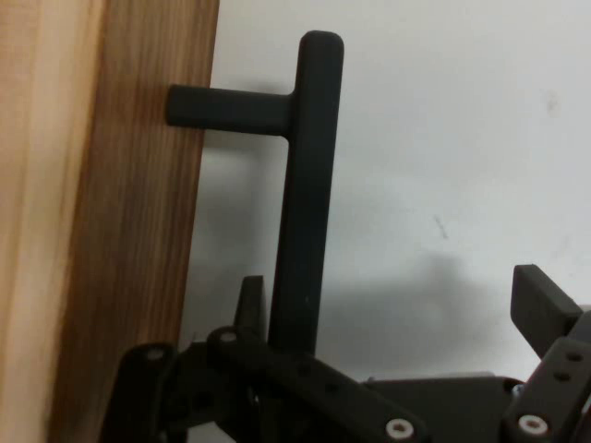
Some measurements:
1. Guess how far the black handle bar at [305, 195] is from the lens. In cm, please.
16.7 cm.
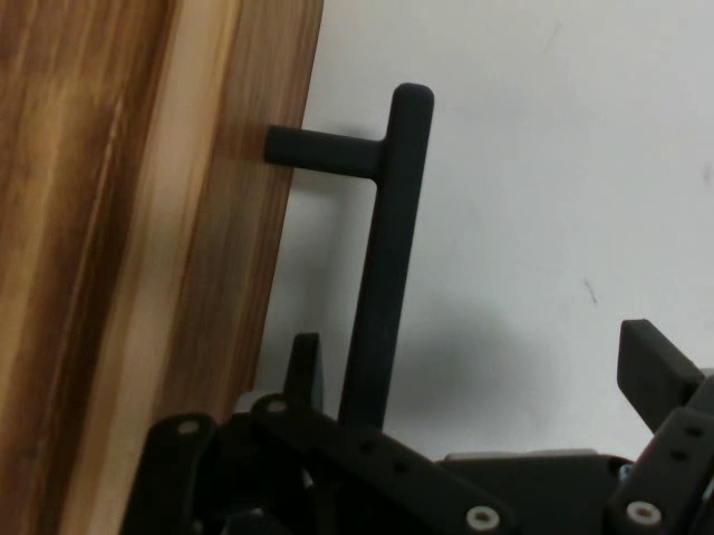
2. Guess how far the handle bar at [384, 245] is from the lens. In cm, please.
20.5 cm.
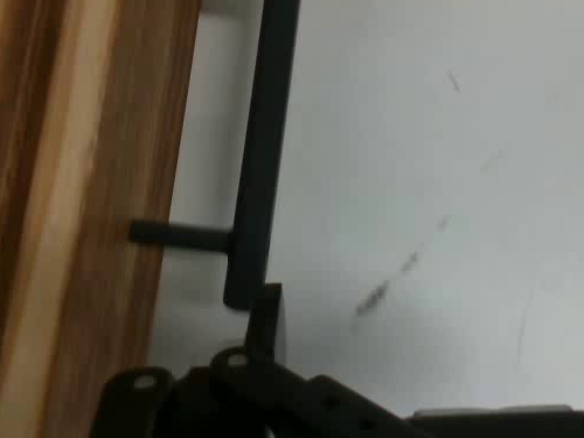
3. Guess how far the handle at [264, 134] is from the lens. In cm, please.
27.4 cm.
